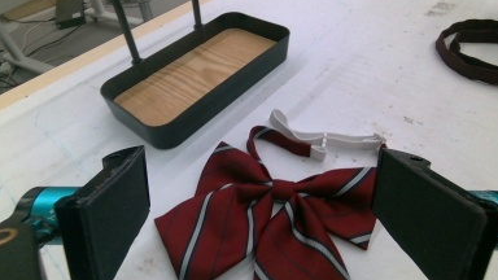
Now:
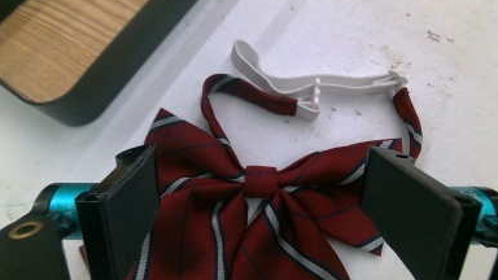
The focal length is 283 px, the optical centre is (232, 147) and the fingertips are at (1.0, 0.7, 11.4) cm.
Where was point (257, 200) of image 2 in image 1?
[279, 203]
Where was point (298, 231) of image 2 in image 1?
[308, 222]
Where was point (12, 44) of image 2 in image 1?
[133, 100]
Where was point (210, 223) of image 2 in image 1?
[246, 212]
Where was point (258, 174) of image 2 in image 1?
[281, 182]
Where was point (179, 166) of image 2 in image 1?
[228, 176]
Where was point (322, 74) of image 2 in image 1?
[329, 132]
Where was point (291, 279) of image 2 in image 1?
[300, 253]
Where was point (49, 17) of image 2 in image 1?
[158, 88]
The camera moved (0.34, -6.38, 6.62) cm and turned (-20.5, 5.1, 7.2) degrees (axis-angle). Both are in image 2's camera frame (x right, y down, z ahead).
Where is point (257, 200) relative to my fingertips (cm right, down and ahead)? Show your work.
Match in image 1: (279, 203)
Lens distortion: small
Without the rotation = (279, 203) rotated by (20.5, -5.1, -7.2) degrees = (253, 96)
Disparity in y = 96 - 200 = -104 px
Pixels from centre = 96 - 147 = -51 px
Depth = (focal length · move down - pixels from centre · move ahead) / disparity = (283 · (-6.38) - (-51) · 6.62) / (-104) = (-1805.54 - (-337.62)) / (-104) = -1467.92 / (-104) = 14.1 cm
Right of the camera = (x - centre x) · depth / focal length = (257 - 232) · 14.1 / 283 = 1.2 cm
Down from the camera = (y - centre y) · depth / focal length = (200 - 147) · 14.1 / 283 = 2.6 cm
Offset = (right, down, depth) - fingertips = (1.2, 2.6, 14.1) - (1.0, 0.7, 11.4) = (0.2, 1.9, 2.7) cm
Between the fingers? no
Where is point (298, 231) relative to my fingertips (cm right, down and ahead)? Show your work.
Match in image 1: (308, 222)
Lens distortion: small
Without the rotation = (308, 222) rotated by (20.5, -5.1, -7.2) degrees = (282, 111)
Disparity in y = 111 - 231 = -120 px
Pixels from centre = 111 - 147 = -36 px
Depth = (focal length · move down - pixels from centre · move ahead) / disparity = (283 · (-6.38) - (-36) · 6.62) / (-120) = (-1805.54 - (-238.32)) / (-120) = -1567.22 / (-120) = 13.1 cm
Right of the camera = (x - centre x) · depth / focal length = (298 - 232) · 13.1 / 283 = 3.1 cm
Down from the camera = (y - centre y) · depth / focal length = (231 - 147) · 13.1 / 283 = 3.9 cm
Offset = (right, down, depth) - fingertips = (3.1, 3.9, 13.1) - (1.0, 0.7, 11.4) = (2.1, 3.2, 1.7) cm
Between the fingers? no
